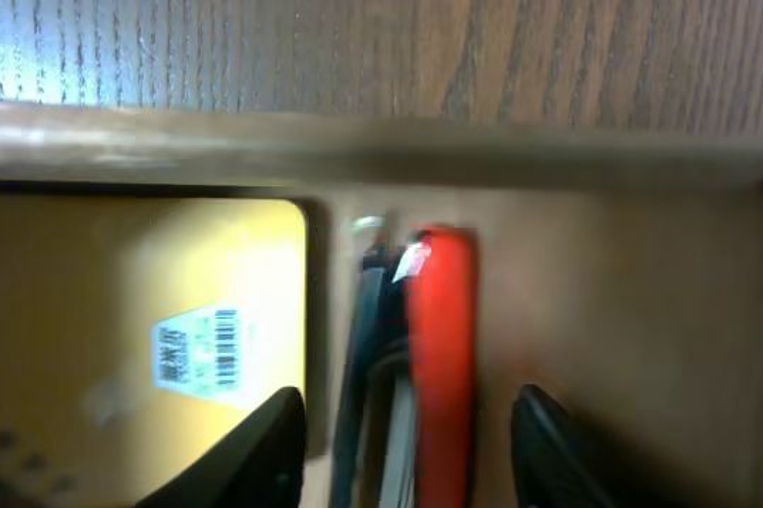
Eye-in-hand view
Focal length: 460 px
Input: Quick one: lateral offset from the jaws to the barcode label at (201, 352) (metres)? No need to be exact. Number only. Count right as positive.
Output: -0.05
